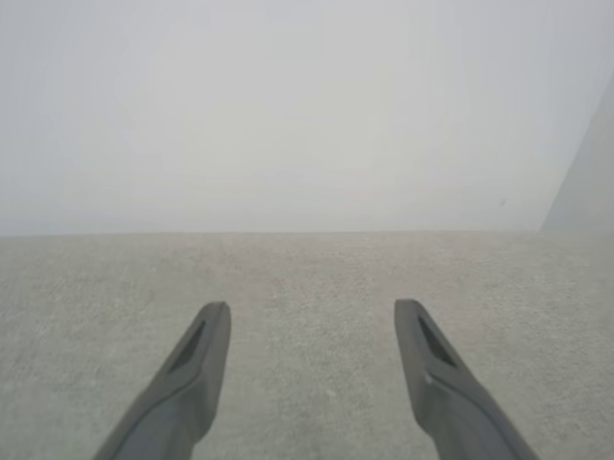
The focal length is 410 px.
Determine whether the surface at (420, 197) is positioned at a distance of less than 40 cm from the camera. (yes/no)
No
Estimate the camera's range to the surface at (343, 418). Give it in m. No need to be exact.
0.16 m
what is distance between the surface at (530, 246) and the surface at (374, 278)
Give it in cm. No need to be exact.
17 cm
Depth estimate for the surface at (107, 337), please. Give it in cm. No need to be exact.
19 cm
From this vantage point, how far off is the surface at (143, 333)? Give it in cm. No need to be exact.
20 cm
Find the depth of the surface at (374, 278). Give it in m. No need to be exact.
0.27 m
